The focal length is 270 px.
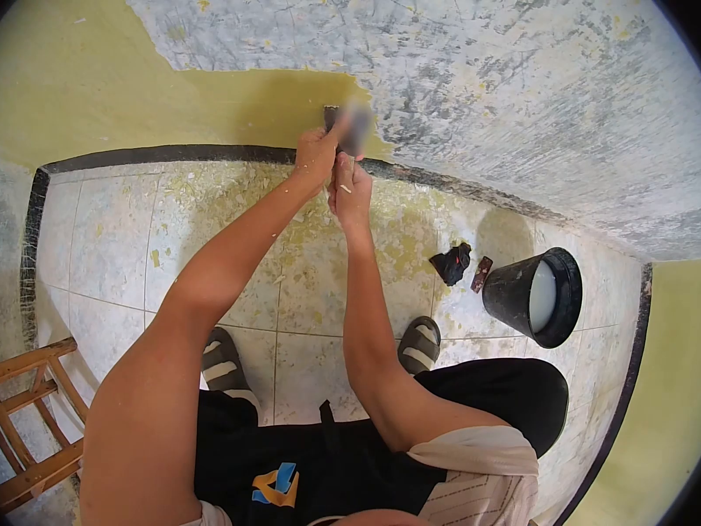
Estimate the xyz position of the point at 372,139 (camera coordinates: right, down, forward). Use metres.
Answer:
(0.046, -0.240, 0.485)

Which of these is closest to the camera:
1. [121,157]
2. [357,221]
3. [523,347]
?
[357,221]

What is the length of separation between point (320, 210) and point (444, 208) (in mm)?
338

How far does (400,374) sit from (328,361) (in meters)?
0.34

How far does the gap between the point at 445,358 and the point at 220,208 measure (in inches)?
28.55

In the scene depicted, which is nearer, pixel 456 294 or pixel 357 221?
pixel 357 221

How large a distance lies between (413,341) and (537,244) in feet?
1.84

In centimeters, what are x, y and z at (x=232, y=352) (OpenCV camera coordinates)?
(-28.4, 21.7, 58.3)

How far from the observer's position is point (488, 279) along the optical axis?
696mm

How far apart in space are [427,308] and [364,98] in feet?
1.72

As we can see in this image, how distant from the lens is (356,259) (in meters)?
0.45

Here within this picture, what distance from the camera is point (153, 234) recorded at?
58.6 centimetres

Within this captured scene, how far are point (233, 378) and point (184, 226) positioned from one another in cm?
40.7

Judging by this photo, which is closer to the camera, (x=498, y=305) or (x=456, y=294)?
(x=498, y=305)

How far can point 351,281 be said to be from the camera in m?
0.46

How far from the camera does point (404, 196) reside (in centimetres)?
68.4

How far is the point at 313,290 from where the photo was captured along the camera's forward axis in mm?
648

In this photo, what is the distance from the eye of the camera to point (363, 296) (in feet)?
1.45

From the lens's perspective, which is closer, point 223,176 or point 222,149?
point 222,149

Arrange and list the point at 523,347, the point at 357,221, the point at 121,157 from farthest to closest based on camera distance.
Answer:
1. the point at 523,347
2. the point at 121,157
3. the point at 357,221

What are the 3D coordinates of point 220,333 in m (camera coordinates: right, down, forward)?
(-0.309, 0.170, 0.576)

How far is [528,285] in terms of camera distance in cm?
47.6

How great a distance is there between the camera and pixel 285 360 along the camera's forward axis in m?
0.63
